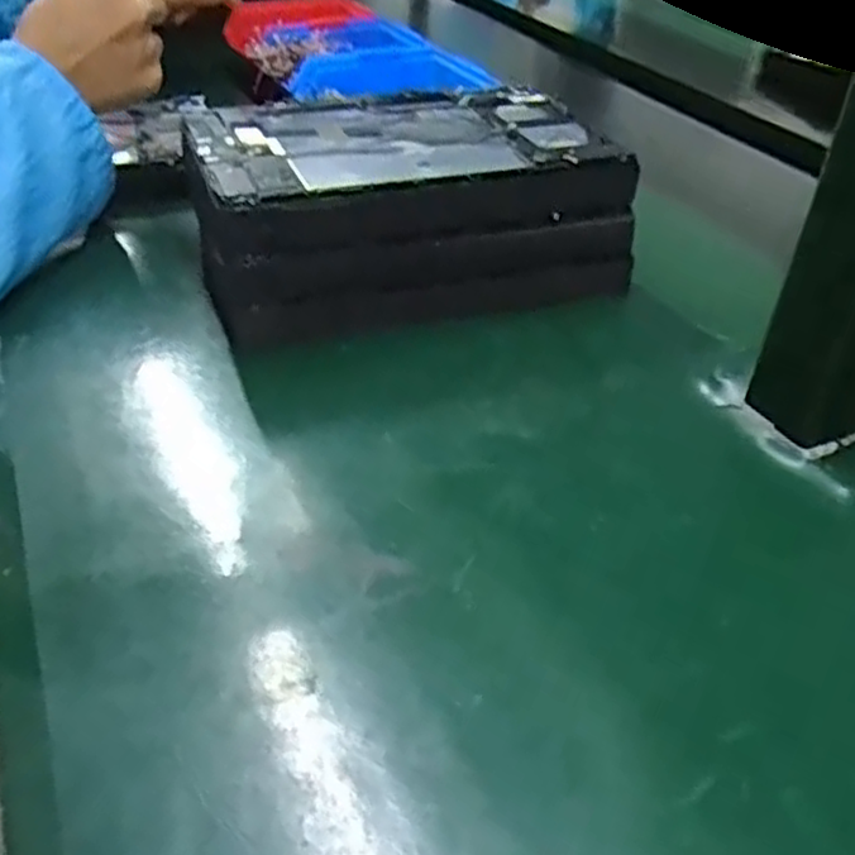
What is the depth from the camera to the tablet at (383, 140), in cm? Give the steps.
Edges: (207, 184), (631, 154)
Physical size parallel to the image plane ~ 25.5 cm
Size in the image = sqrt((631 - 207)**2 + (184 - 154)**2) = 425 px
Focal length ~ 870 px
Depth = focal length * physical size / size in the image = 870 * 25.5 / 425 = 52.2 cm
